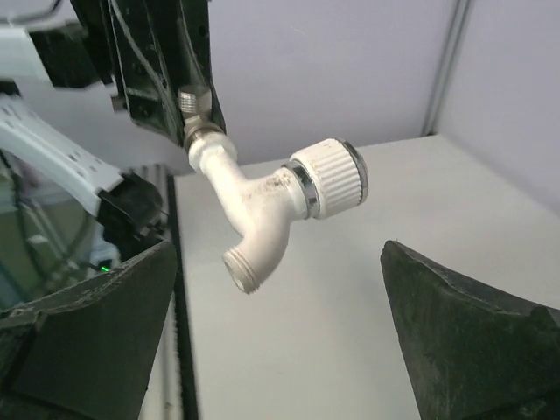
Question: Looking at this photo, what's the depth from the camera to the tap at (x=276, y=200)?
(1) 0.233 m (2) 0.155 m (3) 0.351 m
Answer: 2

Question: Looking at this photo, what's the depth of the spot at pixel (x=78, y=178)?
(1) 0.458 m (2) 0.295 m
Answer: 1

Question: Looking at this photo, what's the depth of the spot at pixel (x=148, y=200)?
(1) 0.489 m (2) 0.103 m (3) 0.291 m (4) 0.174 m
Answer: 1

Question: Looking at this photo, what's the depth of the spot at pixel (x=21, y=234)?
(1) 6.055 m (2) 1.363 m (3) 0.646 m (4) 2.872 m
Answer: 3

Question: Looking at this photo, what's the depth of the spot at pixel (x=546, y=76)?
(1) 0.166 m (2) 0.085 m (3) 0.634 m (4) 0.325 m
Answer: 3

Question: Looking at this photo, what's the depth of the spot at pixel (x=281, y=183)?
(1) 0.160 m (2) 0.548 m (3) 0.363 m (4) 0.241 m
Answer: 1

